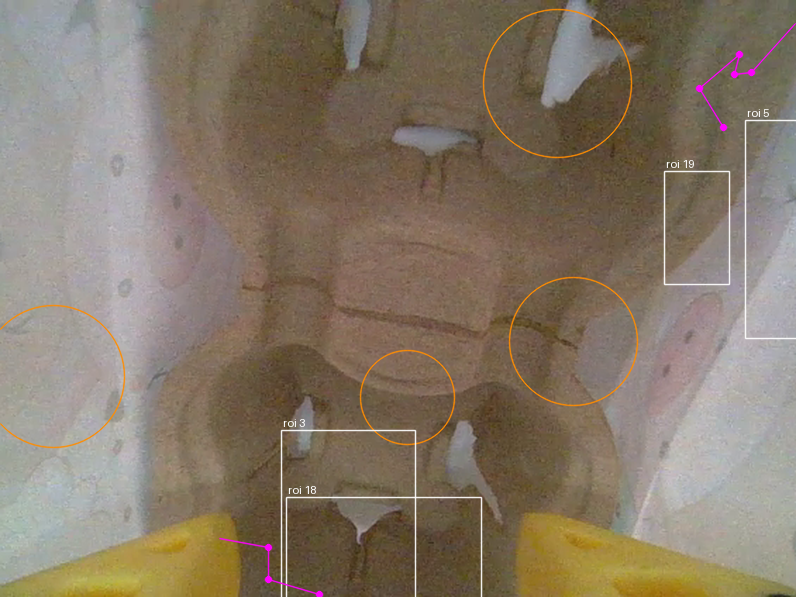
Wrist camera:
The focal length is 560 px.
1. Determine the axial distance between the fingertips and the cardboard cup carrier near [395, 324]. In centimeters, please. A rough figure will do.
3 centimetres
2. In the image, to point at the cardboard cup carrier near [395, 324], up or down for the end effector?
up
